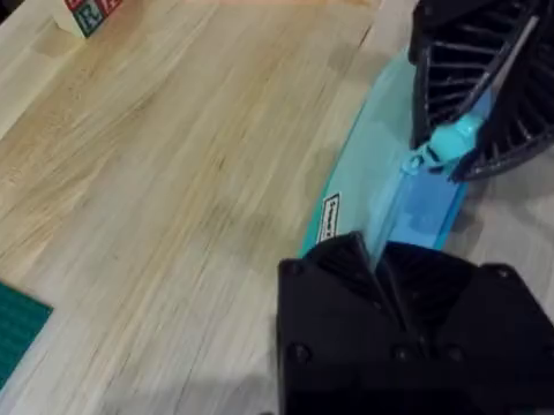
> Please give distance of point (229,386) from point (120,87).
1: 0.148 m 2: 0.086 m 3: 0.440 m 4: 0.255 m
4
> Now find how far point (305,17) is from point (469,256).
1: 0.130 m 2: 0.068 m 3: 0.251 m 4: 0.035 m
3
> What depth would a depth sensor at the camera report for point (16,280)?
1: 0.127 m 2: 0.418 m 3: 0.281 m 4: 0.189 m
3
